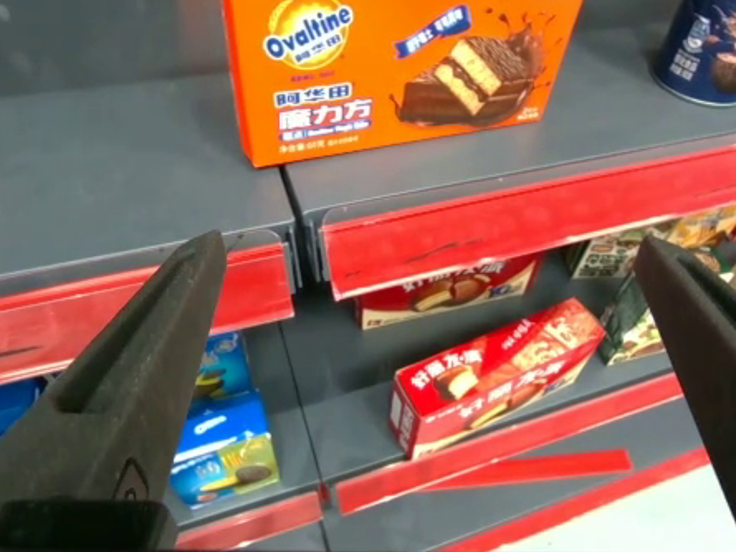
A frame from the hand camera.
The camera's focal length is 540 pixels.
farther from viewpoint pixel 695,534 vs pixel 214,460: Pixel 695,534.
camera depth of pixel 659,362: 66.9 cm.
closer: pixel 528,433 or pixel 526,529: Pixel 528,433.
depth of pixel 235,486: 54.5 cm.
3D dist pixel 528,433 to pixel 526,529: 44.4 cm.
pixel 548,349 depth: 55.4 cm.
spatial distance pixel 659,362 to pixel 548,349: 22.0 cm.
